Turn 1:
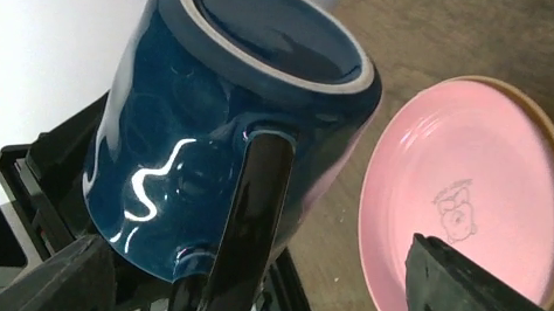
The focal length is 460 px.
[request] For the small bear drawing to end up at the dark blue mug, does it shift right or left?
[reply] left
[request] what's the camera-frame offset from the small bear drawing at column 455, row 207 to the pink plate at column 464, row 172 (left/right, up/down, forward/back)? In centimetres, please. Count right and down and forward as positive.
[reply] [+0.6, -2.9, -0.4]
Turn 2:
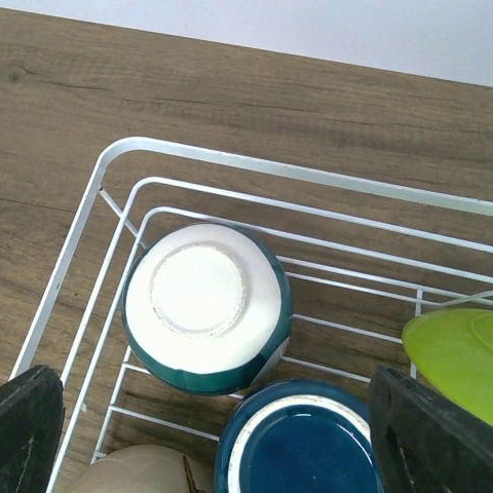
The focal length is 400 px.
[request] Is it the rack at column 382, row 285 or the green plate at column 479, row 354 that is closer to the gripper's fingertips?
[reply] green plate
